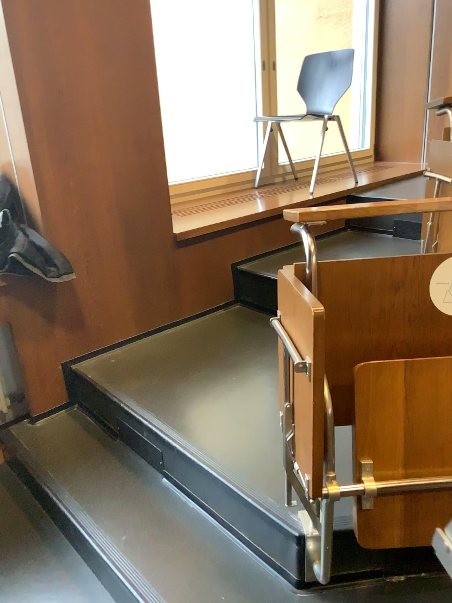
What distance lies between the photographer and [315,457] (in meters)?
1.01

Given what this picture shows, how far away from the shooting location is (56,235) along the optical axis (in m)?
1.98

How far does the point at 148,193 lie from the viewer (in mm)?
2232

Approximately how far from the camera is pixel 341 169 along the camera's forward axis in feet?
12.8

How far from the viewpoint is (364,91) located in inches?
164

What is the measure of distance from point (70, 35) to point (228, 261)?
127 centimetres

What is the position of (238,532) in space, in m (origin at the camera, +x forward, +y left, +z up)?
(1.45, -0.04, -0.69)

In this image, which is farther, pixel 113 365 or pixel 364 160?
pixel 364 160

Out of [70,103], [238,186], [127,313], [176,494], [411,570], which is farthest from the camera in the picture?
[238,186]

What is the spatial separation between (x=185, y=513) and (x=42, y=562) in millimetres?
499

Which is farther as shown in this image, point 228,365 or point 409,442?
point 228,365

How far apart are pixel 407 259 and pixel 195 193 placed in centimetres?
223

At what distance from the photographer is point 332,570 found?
1292mm

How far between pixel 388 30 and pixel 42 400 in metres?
3.76

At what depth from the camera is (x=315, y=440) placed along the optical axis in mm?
988

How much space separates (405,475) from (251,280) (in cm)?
157

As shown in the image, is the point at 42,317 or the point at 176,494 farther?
the point at 42,317

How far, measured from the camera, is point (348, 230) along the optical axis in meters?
3.34

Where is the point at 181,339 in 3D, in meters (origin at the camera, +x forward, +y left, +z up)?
(2.39, 0.21, -0.21)

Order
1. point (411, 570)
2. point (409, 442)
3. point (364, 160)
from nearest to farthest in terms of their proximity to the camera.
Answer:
1. point (409, 442)
2. point (411, 570)
3. point (364, 160)

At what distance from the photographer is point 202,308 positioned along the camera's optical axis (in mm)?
2623

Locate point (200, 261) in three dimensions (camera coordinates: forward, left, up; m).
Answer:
(2.53, 0.13, 0.17)

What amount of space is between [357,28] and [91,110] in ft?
9.93
